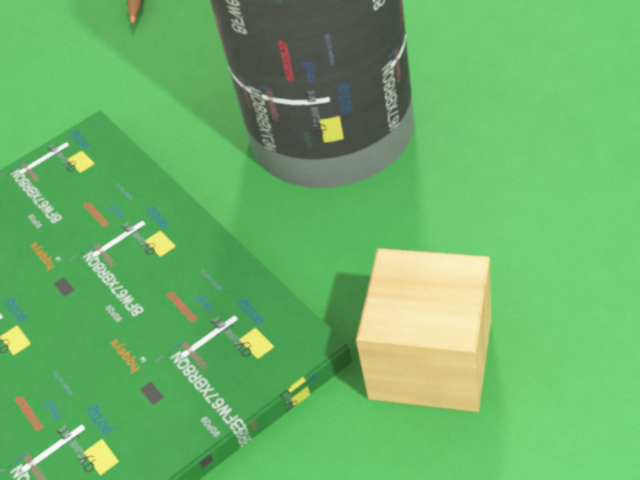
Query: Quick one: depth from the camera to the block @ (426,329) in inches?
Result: 10.7 in
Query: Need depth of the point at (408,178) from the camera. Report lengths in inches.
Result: 14.0 in
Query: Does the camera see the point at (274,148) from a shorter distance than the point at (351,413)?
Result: no
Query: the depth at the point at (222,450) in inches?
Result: 11.4 in
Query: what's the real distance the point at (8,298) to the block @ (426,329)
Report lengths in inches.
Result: 5.8 in
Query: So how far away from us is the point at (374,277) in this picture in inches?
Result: 11.3 in
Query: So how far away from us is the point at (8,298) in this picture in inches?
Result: 13.2 in
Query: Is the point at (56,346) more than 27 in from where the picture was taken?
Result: no
